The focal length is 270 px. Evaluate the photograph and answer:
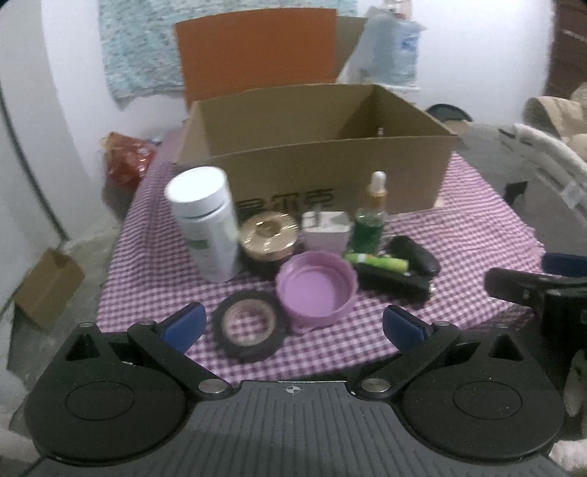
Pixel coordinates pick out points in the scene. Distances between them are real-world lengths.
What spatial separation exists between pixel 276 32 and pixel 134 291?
623mm

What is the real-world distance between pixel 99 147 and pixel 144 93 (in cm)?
43.0

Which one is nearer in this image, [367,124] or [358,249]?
[358,249]

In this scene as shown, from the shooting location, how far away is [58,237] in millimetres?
914

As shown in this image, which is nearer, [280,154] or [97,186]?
[280,154]

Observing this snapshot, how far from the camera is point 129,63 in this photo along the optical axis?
0.959m

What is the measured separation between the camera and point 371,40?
3.812 feet

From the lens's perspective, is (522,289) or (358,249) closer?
(522,289)

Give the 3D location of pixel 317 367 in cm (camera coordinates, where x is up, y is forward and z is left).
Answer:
(-10.2, 20.7, -1.8)

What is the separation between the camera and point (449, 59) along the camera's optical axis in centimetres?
132.5

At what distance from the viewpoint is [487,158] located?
139.5 centimetres

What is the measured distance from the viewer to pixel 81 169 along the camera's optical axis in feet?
2.793

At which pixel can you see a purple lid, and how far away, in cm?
(316, 288), 25.1 cm

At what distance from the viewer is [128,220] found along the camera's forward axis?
34.1 centimetres

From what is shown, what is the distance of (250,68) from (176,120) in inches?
34.84

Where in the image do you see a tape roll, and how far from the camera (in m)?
[249,330], 0.229 m

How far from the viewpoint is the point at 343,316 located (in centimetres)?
23.3

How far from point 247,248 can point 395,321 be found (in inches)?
6.30

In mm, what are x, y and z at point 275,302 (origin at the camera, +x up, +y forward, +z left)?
(-52, 239, 17)
